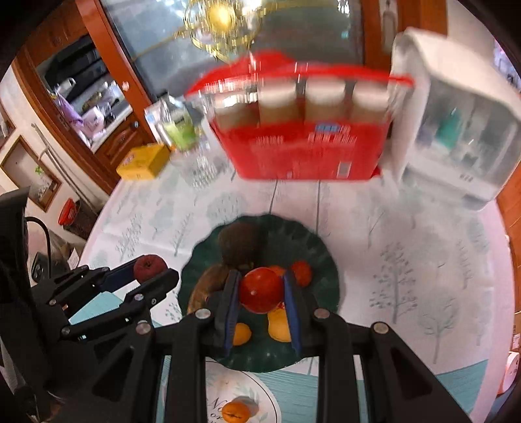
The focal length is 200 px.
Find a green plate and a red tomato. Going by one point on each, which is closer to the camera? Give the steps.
Green plate: pixel (290, 243), depth ≈ 30.5 cm
Red tomato: pixel (261, 290), depth ≈ 10.4 cm
Comparison: 10.4 < 30.5
Answer: red tomato
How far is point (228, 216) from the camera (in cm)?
37.2
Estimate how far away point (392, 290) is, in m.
0.24
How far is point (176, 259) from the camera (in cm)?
34.8
